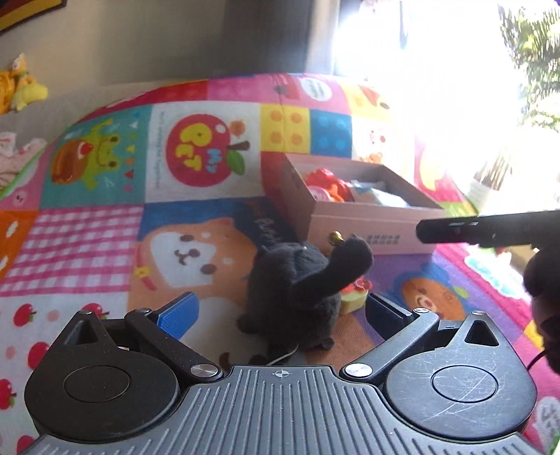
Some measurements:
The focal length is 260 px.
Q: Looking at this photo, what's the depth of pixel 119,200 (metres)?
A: 0.351 metres or so.
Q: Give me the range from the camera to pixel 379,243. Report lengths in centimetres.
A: 30.4 centimetres from the camera.
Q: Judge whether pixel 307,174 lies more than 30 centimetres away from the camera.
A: Yes
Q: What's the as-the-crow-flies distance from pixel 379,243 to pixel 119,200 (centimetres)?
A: 38.0 centimetres
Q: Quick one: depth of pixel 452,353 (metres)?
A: About 0.060 metres.
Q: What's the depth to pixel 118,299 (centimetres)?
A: Somewhere near 20.3 centimetres.
